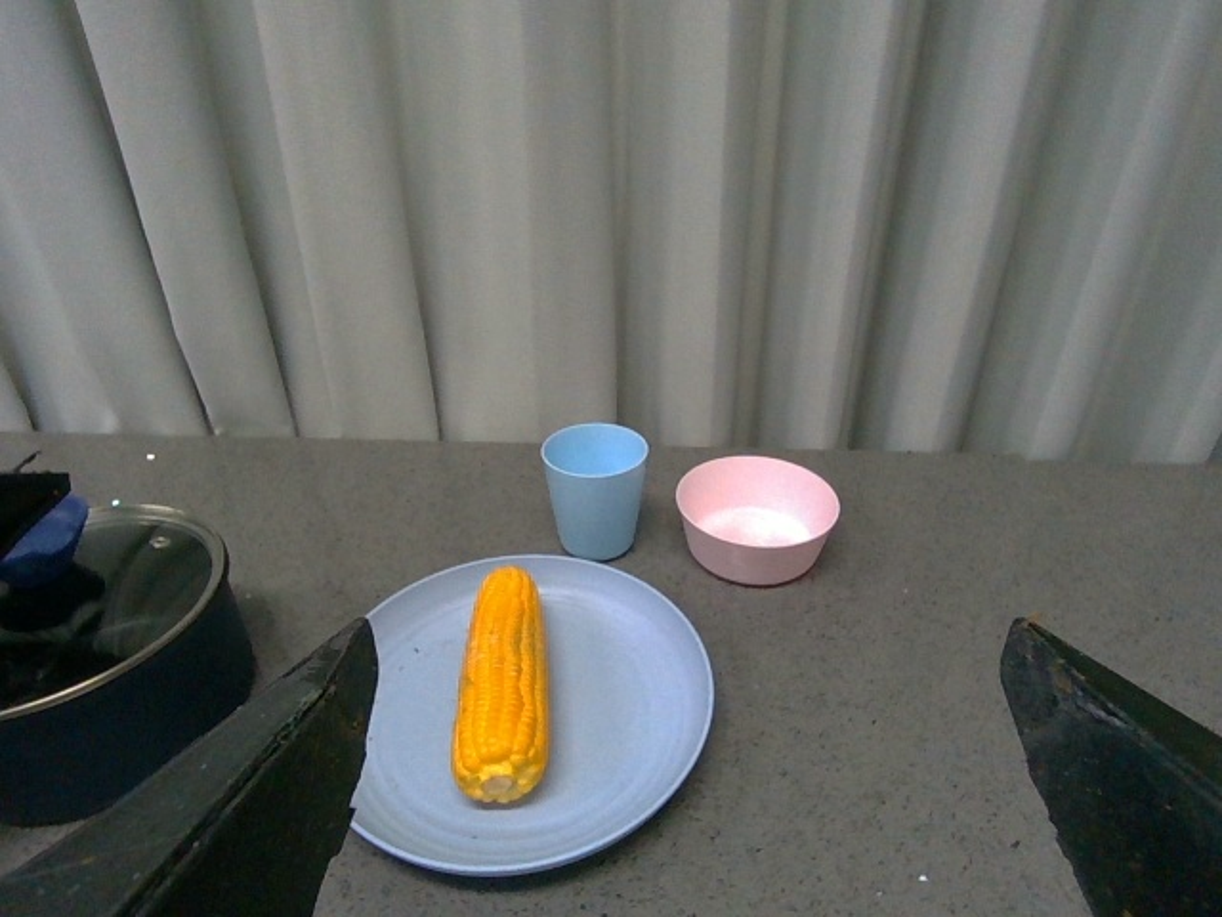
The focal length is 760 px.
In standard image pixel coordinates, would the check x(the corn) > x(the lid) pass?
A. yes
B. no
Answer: A
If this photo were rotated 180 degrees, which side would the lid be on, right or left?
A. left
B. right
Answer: B
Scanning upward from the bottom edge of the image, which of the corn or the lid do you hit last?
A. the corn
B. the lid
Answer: B
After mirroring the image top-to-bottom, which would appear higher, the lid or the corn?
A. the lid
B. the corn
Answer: B
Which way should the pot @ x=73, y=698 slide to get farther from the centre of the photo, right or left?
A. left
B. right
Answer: A
